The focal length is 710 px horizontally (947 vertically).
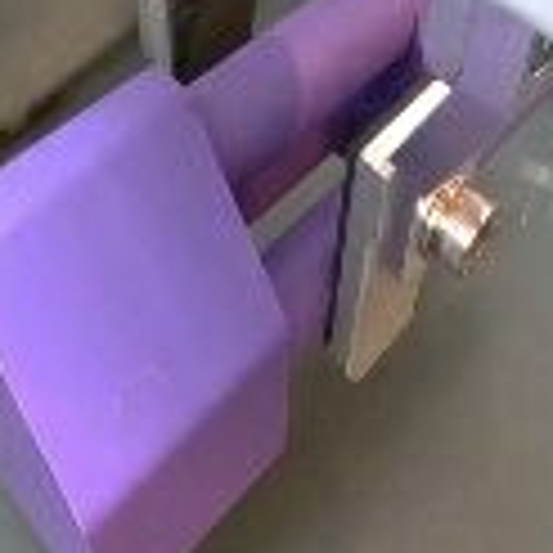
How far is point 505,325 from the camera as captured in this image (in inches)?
7.43

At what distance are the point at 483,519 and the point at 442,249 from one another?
0.196 feet

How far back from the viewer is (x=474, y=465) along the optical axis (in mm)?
165

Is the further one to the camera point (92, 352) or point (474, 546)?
point (474, 546)

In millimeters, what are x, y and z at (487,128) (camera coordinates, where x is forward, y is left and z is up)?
(124, -36, 18)

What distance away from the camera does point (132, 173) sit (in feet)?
0.385

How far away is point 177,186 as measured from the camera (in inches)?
4.77

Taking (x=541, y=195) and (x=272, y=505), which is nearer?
(x=272, y=505)

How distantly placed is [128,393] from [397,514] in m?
0.074

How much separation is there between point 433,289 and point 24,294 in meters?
0.122

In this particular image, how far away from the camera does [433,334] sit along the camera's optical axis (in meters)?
0.187

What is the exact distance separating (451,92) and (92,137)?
62mm

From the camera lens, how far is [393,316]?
149 millimetres

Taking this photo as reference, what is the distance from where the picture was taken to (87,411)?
10.6cm

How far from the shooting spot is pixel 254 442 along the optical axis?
0.440ft

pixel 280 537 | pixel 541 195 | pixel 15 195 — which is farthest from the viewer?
pixel 541 195

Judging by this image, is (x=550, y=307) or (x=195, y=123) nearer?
(x=195, y=123)

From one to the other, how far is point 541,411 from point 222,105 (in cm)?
9.8

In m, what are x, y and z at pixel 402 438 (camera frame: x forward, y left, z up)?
(0.169, -0.030, -0.029)

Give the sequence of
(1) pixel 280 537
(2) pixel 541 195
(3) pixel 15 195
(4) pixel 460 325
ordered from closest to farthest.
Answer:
(3) pixel 15 195 < (1) pixel 280 537 < (4) pixel 460 325 < (2) pixel 541 195

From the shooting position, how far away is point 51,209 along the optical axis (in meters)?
0.109

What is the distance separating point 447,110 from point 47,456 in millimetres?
80

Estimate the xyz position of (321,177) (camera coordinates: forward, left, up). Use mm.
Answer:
(219, -13, 22)
